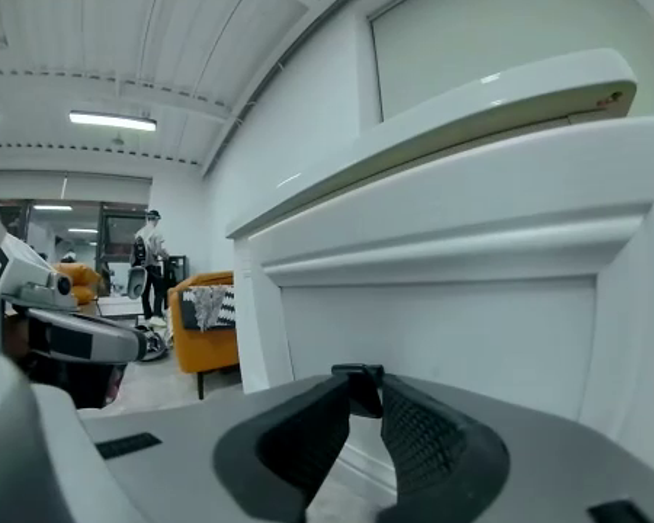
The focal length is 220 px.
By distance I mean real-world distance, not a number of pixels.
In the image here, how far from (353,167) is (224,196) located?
297.6 centimetres

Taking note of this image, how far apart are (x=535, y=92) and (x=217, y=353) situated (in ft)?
4.384

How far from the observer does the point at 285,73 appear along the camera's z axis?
1.805m

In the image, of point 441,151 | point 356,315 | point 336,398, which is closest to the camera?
point 336,398

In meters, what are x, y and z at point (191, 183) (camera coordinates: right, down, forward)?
(-2.635, -1.468, 3.918)

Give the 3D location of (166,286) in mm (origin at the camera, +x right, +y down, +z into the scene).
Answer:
(-2581, 384, 3240)

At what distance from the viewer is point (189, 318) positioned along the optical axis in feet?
3.184

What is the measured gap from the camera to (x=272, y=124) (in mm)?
1855

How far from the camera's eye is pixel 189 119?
274.4 cm

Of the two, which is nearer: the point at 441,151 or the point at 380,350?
the point at 380,350

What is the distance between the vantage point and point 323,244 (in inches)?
5.03

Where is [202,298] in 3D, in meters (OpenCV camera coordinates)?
(-0.605, 0.174, 1.023)

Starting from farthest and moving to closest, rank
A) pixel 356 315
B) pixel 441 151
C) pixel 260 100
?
1. pixel 260 100
2. pixel 441 151
3. pixel 356 315

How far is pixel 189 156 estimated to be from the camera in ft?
12.097

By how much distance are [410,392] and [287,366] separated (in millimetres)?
101

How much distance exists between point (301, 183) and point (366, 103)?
39.66 inches

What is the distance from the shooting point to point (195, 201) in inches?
155.04

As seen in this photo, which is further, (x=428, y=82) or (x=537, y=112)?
(x=428, y=82)

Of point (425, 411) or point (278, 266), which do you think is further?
point (278, 266)

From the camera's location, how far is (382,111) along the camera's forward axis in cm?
110.7

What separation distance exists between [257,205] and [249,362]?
525mm

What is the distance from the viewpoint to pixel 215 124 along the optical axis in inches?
114.28

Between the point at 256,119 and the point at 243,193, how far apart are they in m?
0.862
